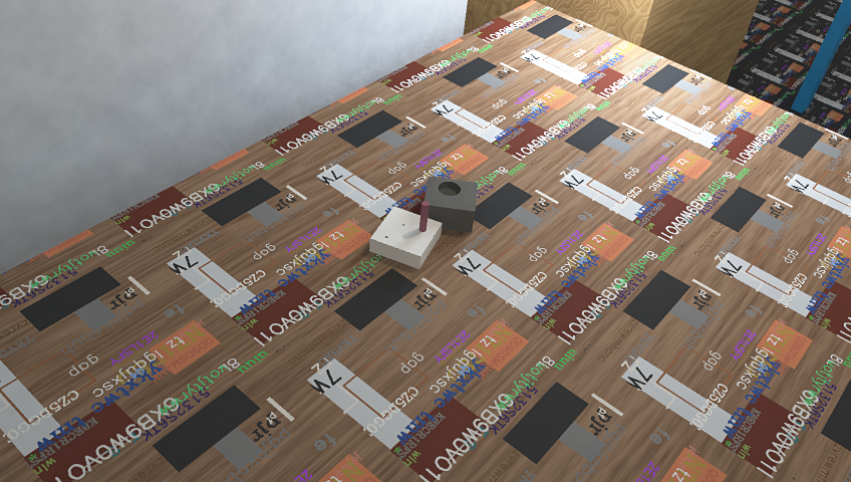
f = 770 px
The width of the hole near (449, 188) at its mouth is 3 centimeters.
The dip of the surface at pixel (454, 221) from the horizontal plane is 90°.
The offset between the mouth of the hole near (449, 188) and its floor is 1 centimeter.
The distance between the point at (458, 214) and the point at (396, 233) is 10 centimeters.
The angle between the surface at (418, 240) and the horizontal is 0°.
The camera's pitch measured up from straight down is 47°.
